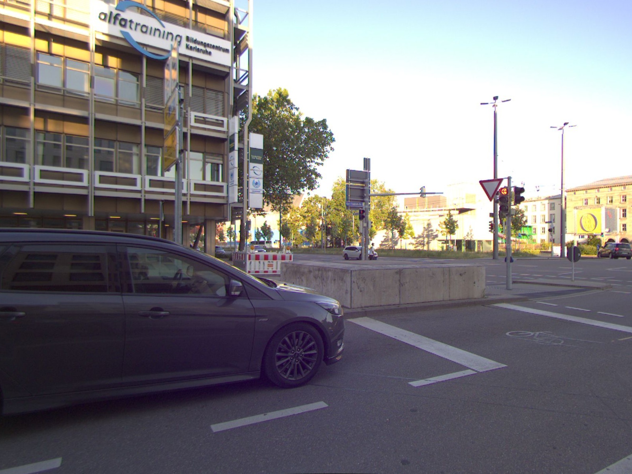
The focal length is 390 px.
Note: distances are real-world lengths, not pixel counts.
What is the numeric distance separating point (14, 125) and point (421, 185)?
86.6 feet

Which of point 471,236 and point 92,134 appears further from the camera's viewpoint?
point 471,236

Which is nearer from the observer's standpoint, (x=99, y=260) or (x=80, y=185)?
(x=99, y=260)

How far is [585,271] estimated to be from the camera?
18066mm

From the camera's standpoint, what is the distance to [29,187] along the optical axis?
793 inches

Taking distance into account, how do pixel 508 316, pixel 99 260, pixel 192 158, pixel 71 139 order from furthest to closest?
pixel 192 158
pixel 71 139
pixel 508 316
pixel 99 260

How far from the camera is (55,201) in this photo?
21557mm

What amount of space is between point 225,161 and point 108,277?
75.1ft

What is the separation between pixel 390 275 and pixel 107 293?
5889 millimetres

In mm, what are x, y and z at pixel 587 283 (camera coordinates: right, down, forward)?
(9006, 1483, 12401)

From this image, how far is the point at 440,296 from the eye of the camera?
873 cm

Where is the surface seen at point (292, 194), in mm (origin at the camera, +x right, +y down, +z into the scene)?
(-2938, -5161, 49169)

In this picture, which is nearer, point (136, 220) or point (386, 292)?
point (386, 292)

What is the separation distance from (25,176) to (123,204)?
458 centimetres

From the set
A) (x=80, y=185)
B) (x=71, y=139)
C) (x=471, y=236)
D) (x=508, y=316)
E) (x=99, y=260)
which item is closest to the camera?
(x=99, y=260)

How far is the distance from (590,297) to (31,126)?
82.2 feet

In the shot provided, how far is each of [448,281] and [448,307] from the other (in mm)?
765

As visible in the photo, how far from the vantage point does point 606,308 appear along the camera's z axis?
8158mm

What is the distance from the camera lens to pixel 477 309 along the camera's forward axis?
8.01 m

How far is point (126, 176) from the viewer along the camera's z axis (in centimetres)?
2329

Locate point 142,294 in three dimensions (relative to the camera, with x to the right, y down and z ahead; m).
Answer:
(-1.51, 0.48, 3.49)

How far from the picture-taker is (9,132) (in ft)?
73.9

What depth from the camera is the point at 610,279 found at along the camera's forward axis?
1449 cm
